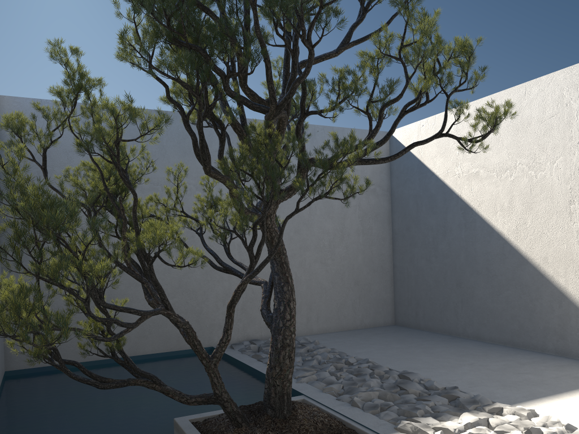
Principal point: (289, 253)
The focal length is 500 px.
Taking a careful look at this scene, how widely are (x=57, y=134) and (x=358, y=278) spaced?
407 centimetres

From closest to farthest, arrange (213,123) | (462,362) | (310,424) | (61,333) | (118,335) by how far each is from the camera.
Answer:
(61,333) → (118,335) → (213,123) → (310,424) → (462,362)

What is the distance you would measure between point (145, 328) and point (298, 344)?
1723 mm

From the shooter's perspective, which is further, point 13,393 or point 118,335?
point 13,393

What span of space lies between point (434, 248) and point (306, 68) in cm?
470

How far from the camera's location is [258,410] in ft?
10.2

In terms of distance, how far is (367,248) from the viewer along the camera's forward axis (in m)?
6.93

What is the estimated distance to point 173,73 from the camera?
6.76 feet

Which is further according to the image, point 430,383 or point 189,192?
point 189,192

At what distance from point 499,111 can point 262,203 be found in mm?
1596

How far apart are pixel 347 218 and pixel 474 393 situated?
11.4 feet

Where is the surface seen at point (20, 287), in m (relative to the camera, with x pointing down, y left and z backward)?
(0.11, 0.85, -1.58)

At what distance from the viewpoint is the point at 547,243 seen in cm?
495

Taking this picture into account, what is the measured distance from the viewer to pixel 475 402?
3.44 meters

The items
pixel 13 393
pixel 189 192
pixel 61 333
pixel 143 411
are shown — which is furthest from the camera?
pixel 189 192

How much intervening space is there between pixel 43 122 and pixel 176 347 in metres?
2.78

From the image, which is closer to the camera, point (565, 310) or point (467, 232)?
point (565, 310)

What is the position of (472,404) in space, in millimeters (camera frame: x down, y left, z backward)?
(1032, -1249, -3416)

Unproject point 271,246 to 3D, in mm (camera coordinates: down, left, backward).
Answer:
(-45, 112, -3146)

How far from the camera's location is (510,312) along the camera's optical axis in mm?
5371

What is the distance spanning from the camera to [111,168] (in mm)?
2640

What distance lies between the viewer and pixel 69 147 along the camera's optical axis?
526 cm

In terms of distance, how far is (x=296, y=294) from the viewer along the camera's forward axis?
21.1 feet
